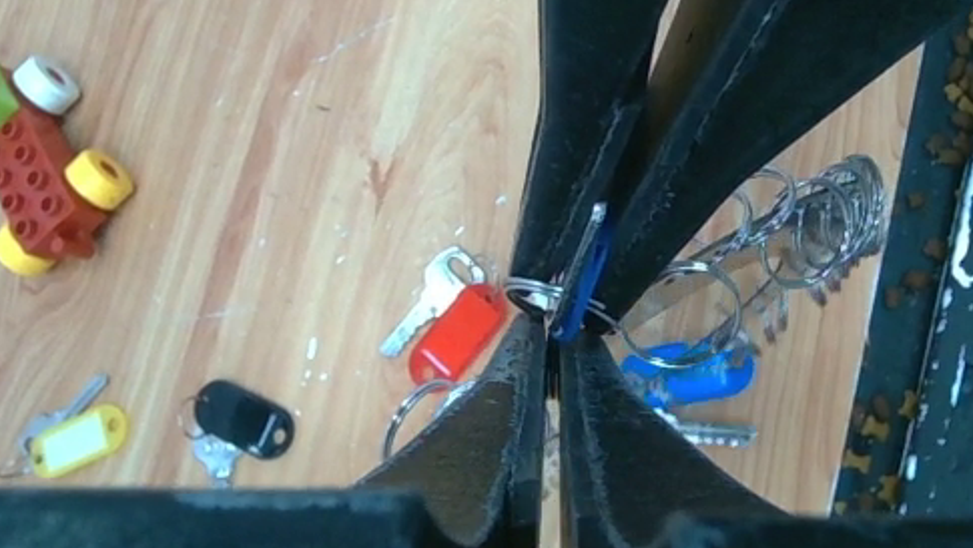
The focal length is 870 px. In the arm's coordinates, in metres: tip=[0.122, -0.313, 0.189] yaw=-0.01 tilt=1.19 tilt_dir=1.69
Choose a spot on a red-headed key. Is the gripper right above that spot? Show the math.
Red-headed key: pixel (462, 332)
Spot straight below the gripper: (705, 404)
Error right in the image ≈ -0.092 m
Error up in the image ≈ 0.028 m
Image right, in the arm's axes = (cos(yaw), sin(yaw)) = (cos(-0.01), sin(-0.01)) = (1.000, -0.010)
Image up, in the arm's axes = (-sin(yaw), cos(yaw)) = (0.010, 1.000)
Move = error right · image right + error up · image up = -0.092 · (1.000, -0.010) + 0.028 · (0.010, 1.000) = (-0.092, 0.029) m
Goal = tip + move = (0.122, -0.313) + (-0.092, 0.029) = (0.030, -0.284) m
Distance to move = √((-0.092)² + 0.029²) = 0.096 m
Lined up (within 0.02 m)? 0.096 ≥ 0.02, so no
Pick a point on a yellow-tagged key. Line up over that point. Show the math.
Yellow-tagged key: pixel (77, 440)
Spot straight below the gripper: (705, 404)
Error right in the image ≈ -0.270 m
Error up in the image ≈ -0.013 m
Image right, in the arm's axes = (cos(yaw), sin(yaw)) = (cos(-0.01), sin(-0.01)) = (1.000, -0.010)
Image up, in the arm's axes = (-sin(yaw), cos(yaw)) = (0.010, 1.000)
Move = error right · image right + error up · image up = -0.270 · (1.000, -0.010) + (-0.013) · (0.010, 1.000) = (-0.270, -0.010) m
Goal = tip + move = (0.122, -0.313) + (-0.270, -0.010) = (-0.148, -0.323) m
Distance to move = √((-0.270)² + (-0.010)²) = 0.270 m
Lined up before the move (within 0.02 m)? 0.270 ≥ 0.02, so no
